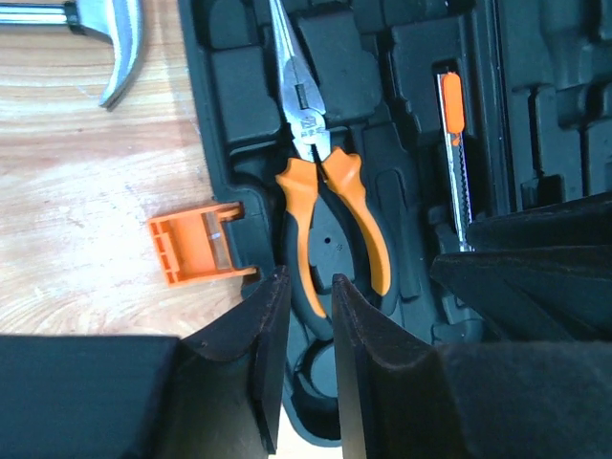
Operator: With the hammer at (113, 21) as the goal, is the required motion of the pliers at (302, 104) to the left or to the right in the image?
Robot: Left
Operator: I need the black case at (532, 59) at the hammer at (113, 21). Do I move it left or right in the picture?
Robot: Left
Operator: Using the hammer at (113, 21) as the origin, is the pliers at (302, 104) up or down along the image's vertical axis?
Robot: Down
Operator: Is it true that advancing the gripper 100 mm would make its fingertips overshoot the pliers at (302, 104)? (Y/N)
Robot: Y
